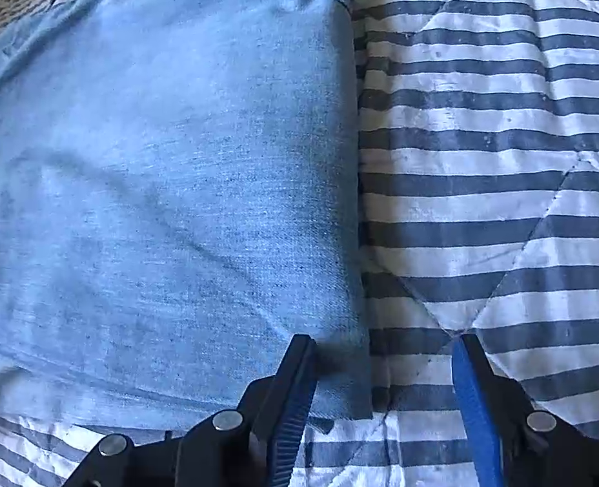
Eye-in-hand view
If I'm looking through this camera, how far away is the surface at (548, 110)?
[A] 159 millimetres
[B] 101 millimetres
[A] 159 millimetres

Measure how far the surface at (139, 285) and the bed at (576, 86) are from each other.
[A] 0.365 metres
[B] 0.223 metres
[B] 0.223 metres

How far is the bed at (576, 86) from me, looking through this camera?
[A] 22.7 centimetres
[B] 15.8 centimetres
[B] 15.8 centimetres

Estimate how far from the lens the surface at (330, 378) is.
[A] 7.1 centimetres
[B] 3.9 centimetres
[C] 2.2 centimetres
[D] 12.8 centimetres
[D] 12.8 centimetres

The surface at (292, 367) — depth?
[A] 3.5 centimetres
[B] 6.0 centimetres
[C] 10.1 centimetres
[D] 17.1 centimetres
[C] 10.1 centimetres

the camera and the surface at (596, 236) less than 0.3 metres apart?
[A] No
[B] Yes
[B] Yes

